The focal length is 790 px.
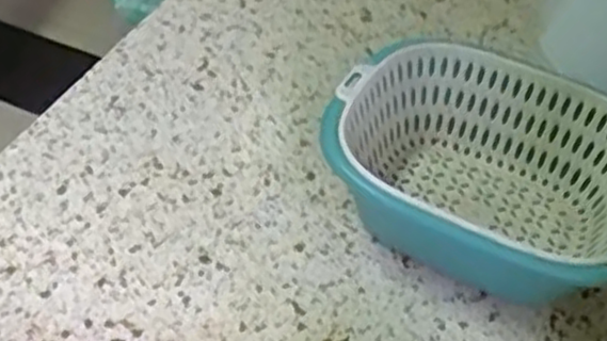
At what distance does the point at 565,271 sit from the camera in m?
0.468

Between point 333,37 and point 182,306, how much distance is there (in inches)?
13.21

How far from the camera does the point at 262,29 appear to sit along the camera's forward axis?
748 mm

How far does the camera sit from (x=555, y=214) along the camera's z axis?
607 millimetres

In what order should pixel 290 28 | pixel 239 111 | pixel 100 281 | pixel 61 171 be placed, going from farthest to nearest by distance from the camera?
1. pixel 290 28
2. pixel 239 111
3. pixel 61 171
4. pixel 100 281

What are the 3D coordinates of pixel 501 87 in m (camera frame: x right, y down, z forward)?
(0.154, -0.064, 0.614)

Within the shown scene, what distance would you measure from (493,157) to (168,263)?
273mm

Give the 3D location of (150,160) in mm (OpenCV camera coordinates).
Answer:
(-119, -8, 618)

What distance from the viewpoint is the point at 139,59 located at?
0.705m

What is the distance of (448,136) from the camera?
64.6 cm

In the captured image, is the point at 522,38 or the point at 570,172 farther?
the point at 522,38

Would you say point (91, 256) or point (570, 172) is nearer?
point (91, 256)

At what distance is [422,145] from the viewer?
64.7 cm

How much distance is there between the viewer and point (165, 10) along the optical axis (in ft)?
2.473

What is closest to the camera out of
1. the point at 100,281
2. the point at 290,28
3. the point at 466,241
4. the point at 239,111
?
the point at 466,241

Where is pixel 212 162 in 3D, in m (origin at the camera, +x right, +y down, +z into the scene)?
(-0.071, -0.006, 0.625)

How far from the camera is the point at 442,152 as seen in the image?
2.113 ft

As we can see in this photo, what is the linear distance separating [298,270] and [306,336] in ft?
0.183

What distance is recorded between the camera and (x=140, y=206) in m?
0.583

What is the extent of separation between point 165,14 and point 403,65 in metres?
0.254

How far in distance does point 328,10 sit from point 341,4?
17 mm

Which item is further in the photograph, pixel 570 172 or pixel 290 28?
pixel 290 28

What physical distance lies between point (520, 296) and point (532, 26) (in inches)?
13.64
